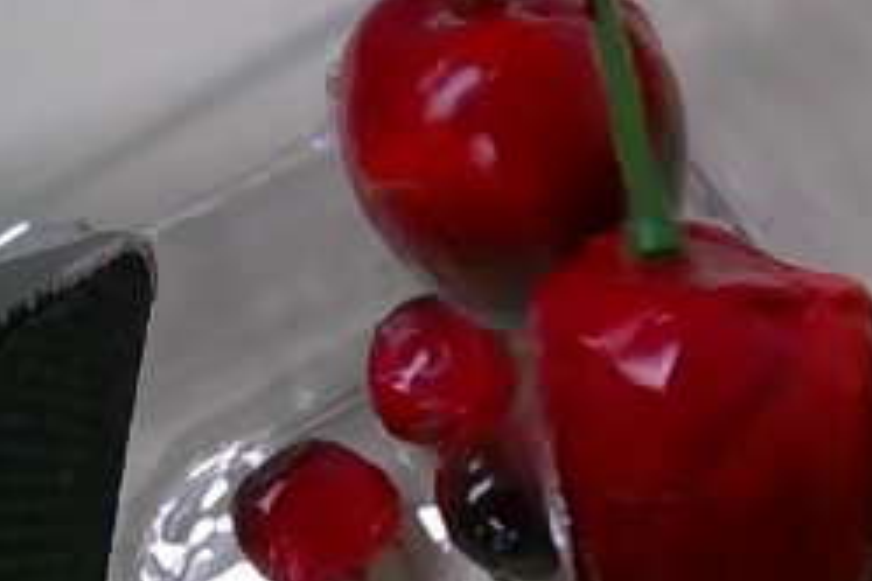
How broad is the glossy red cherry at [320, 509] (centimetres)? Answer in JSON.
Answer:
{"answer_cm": 3}
